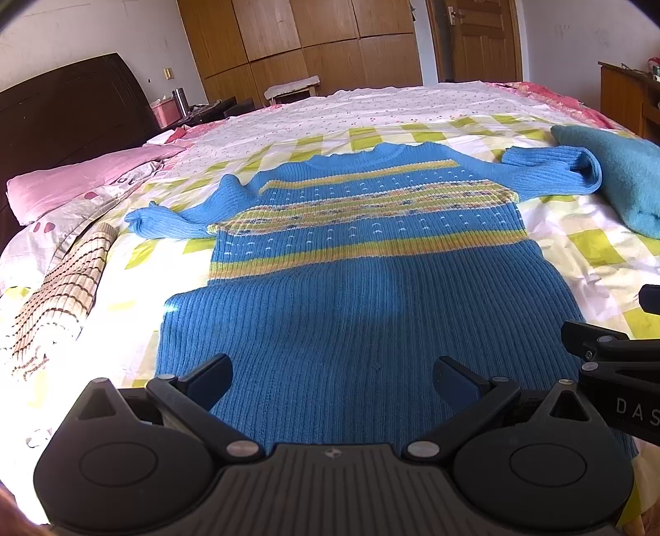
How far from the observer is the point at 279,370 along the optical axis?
20.5 centimetres

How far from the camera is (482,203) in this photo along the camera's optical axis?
29.9cm

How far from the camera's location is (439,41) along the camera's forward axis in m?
1.954

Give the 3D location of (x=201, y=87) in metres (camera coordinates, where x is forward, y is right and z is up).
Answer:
(1.929, -1.048, 1.589)

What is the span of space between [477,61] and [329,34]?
1378mm

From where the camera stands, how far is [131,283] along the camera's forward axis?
334mm

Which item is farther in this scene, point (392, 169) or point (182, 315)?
point (392, 169)

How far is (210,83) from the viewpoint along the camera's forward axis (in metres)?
1.917

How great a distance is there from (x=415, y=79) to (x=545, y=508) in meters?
2.515

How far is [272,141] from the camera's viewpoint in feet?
2.267

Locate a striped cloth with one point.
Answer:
(58,297)

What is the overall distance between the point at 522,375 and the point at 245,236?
0.294 meters

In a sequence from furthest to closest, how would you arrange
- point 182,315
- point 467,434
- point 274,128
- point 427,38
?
point 427,38 → point 274,128 → point 182,315 → point 467,434

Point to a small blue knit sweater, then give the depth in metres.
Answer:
[351,288], 0.239 metres

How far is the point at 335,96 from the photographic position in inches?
42.16

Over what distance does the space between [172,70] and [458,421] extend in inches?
94.41

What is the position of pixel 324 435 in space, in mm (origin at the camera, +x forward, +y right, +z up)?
(166, -4, -88)

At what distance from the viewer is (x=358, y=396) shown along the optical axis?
17.9cm

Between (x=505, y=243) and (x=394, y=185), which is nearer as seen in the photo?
(x=505, y=243)
